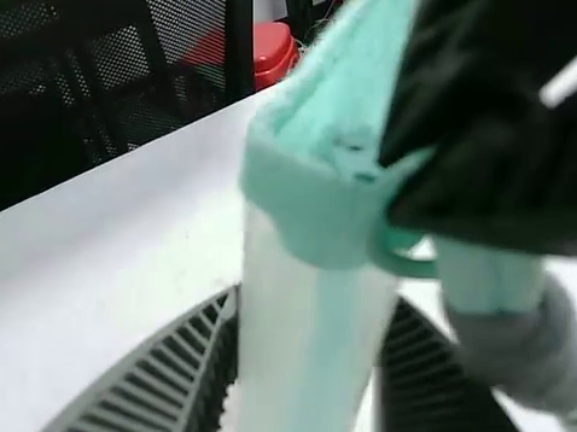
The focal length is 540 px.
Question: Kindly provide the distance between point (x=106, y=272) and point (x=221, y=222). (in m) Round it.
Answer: Approximately 0.09 m.

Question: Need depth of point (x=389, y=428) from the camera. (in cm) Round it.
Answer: Looks like 9 cm.

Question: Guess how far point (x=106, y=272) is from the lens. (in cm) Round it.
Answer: Maybe 38 cm.

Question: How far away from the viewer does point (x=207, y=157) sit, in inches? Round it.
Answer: Roughly 18 in.

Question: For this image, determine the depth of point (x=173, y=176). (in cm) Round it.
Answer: Depth: 44 cm.

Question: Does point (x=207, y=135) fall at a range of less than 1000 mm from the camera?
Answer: Yes.

